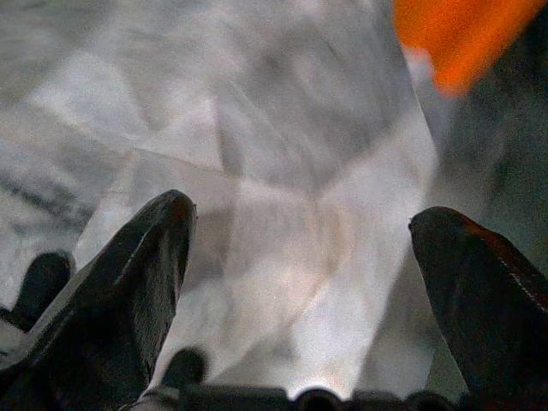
Q1. Depth estimate for the surface at <239, 289>, please. Report lengths in millimetres. Roughly is fine. Answer in a sentence.
A1. The z-distance from the camera to the surface at <239, 289> is 648 millimetres.

Q2. Camera distance of the surface at <335, 164>, in millimetres? Roughly is fine. Answer in a sentence.
A2. In this image, the depth of the surface at <335, 164> is roughly 725 millimetres.

Q3. is the surface at <25, 279> behind the surface at <32, 240> depth-wise
(yes/no)
A3. no

Q4. How long would a straight line from the surface at <32, 240> to the surface at <335, 164> be, in millimetres? Roughly is fine. Reply in plain English.
A4. Straight-line distance, the surface at <32, 240> to the surface at <335, 164>: 584 millimetres.

Q5. How far does the camera sit from the surface at <29, 31>, in millimetres? Roughly is fine. Answer in a sentence.
A5. From where the picture was taken, the surface at <29, 31> is about 807 millimetres away.

Q6. Between the surface at <247, 99> and the surface at <525, 102>, what's closest to the camera? Answer in a sentence.
A6. Comparing the surface at <247, 99> and the surface at <525, 102>, the smaller distance from the camera belongs to the surface at <247, 99>.

Q7. Work out how far the surface at <525, 102> is from the surface at <247, 99>. Report lengths in millimetres. Roughly is fine. Answer in a sentence.
A7. The estimated distance from the surface at <247, 99> to the surface at <525, 102> is 695 millimetres.

Q8. How long would a straight line from the surface at <25, 279> to the surface at <29, 31> be, in millimetres? Roughly is fine. Answer in a sentence.
A8. The distance separating the surface at <25, 279> and the surface at <29, 31> is roughly 611 millimetres.

